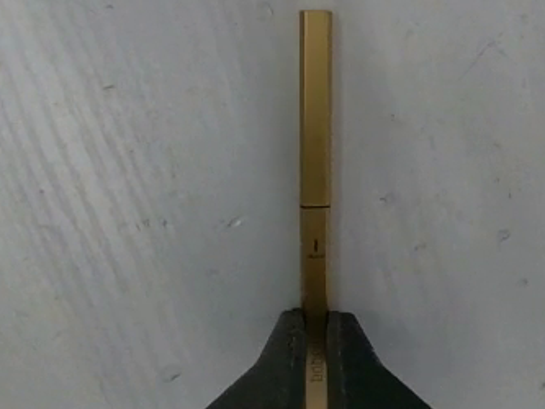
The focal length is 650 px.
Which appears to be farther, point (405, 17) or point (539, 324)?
point (539, 324)

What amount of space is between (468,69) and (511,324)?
0.206 feet

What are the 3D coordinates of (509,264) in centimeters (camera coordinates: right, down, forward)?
(5.6, 1.4, 14.6)

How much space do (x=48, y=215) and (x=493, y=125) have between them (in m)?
0.097

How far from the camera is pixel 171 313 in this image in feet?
0.489

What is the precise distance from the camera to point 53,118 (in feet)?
0.442

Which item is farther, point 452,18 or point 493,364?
point 493,364

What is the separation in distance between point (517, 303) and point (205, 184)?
0.079m

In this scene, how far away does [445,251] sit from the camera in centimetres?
14.5

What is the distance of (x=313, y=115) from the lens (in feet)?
0.441

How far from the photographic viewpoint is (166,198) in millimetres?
140

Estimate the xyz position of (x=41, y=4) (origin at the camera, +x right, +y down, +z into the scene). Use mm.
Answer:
(-44, -38, 128)

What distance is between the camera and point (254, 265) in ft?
0.478

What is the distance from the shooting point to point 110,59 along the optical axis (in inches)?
5.17

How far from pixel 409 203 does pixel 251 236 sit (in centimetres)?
3.6

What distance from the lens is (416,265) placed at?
0.146 meters

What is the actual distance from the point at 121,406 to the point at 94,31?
0.087m

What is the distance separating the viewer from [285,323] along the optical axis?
5.20 inches

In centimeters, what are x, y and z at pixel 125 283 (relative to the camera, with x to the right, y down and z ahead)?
(-3.3, 1.8, 14.7)

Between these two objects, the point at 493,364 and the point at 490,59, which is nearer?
the point at 490,59

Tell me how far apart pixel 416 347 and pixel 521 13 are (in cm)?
7.9
